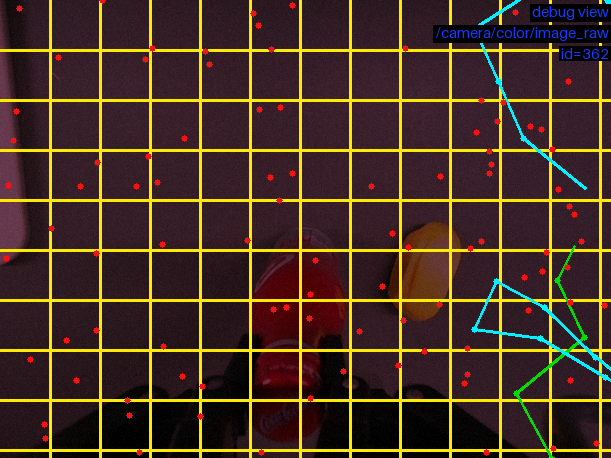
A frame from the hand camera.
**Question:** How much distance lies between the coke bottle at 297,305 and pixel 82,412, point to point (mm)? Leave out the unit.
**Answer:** 306

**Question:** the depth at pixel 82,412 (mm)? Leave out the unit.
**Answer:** 343

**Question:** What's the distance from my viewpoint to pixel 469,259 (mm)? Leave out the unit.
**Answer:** 328

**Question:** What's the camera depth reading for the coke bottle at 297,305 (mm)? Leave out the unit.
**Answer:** 166

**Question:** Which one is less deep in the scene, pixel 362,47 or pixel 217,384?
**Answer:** pixel 217,384

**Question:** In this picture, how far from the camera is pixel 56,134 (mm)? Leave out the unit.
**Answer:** 302

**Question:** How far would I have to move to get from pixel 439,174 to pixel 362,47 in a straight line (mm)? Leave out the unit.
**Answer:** 123

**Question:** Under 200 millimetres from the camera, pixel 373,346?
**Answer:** No

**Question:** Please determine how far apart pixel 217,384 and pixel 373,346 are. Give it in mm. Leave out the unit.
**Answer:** 252

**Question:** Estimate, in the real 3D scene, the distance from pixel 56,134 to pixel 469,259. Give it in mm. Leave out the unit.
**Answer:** 368

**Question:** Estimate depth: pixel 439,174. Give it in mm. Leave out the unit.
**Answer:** 315

